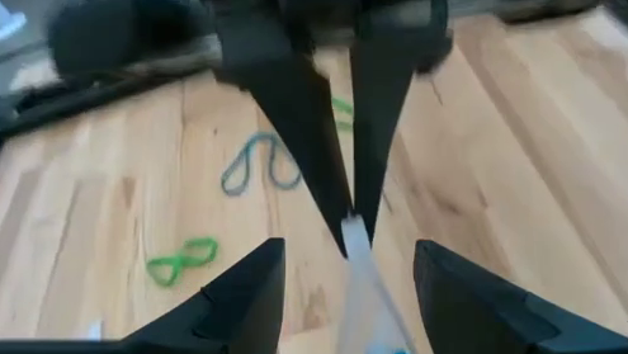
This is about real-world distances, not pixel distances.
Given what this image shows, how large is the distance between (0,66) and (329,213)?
3195 mm

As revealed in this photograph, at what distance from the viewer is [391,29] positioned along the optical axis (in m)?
0.123

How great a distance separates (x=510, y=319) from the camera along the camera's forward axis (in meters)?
0.064

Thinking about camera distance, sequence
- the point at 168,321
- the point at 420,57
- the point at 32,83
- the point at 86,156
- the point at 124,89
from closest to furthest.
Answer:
the point at 168,321 → the point at 420,57 → the point at 86,156 → the point at 124,89 → the point at 32,83

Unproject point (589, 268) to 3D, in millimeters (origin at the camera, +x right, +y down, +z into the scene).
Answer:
(181, 60, 265)

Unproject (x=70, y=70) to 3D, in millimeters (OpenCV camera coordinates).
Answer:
(-80, -35, 135)

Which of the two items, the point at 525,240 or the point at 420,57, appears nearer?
the point at 420,57

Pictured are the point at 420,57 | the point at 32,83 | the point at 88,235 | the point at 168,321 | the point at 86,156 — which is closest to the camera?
the point at 168,321

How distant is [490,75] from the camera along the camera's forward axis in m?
0.391

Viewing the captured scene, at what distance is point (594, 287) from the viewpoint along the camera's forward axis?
0.258 metres

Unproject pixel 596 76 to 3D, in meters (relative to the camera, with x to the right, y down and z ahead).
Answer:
(0.247, -0.088, 0.357)

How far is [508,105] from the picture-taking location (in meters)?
0.364

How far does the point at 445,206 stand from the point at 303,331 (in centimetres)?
14.5

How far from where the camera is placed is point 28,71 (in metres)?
0.647

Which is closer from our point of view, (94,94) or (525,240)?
(525,240)

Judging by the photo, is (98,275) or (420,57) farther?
(98,275)

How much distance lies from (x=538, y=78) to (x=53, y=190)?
519 millimetres

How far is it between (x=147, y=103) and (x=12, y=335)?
28.9 cm

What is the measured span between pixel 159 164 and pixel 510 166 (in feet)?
1.131

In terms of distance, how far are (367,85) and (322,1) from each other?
29mm

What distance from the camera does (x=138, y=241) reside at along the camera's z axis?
385 millimetres

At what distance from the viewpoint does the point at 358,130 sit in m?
0.135

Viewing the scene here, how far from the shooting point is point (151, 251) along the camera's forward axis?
37.3 cm
